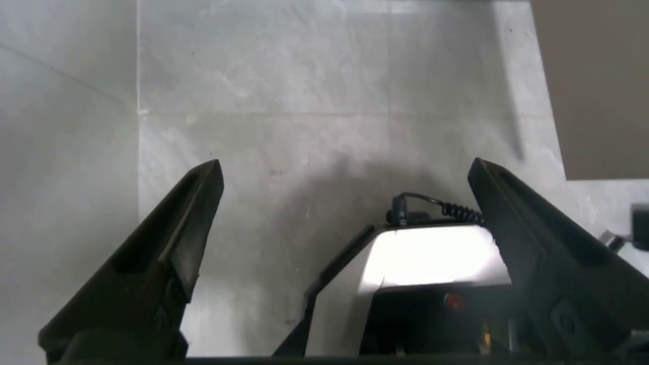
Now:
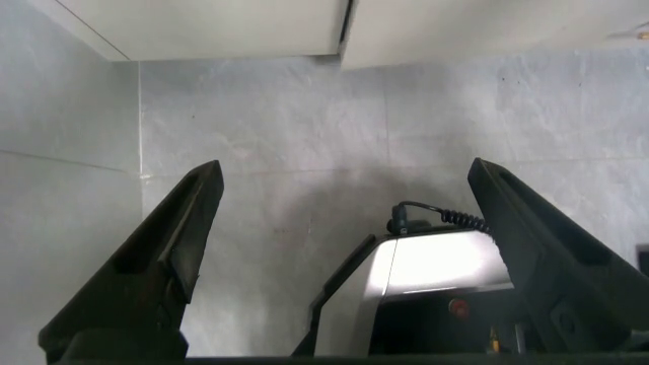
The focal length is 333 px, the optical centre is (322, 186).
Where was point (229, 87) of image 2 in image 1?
[231, 24]
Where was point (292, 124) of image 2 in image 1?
[294, 65]
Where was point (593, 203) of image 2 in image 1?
hidden
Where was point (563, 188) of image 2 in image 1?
hidden
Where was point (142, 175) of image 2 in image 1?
[139, 110]
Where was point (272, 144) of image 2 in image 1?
[272, 85]
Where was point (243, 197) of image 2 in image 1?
[241, 137]
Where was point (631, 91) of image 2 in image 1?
hidden
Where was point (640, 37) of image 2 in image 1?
out of view
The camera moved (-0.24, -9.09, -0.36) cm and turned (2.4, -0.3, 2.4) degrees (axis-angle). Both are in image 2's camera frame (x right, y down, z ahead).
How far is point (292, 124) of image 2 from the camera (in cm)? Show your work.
In image 1: (294, 65)
Lens distortion: small
With the camera's turn undone = (294, 65) rotated by (-2.4, 0.3, -2.4) degrees = (291, 82)
Disparity in y = 82 - 124 = -42 px
Pixels from centre = 82 - 186 = -104 px
Depth = (focal length * move down - pixels from centre * move ahead) / disparity = (333 * (-9.09) - (-104) * (-0.36)) / (-42) = (-3026.97 - 37.44) / (-42) = -3064.41 / (-42) = 73.0 cm
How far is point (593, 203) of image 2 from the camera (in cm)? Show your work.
In image 1: hidden, so can't triangulate
Depth ≈ 78.6 cm
